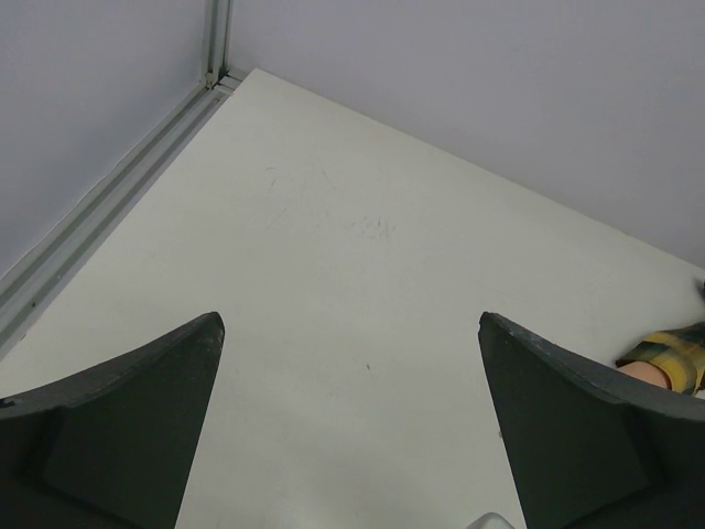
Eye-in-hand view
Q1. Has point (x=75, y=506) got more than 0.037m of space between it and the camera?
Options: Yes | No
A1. Yes

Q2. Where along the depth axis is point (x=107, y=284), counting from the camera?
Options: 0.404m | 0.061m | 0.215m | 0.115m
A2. 0.404m

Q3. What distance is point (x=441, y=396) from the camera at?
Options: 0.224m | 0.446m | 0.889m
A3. 0.446m

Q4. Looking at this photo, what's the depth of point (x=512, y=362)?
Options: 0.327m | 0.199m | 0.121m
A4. 0.121m

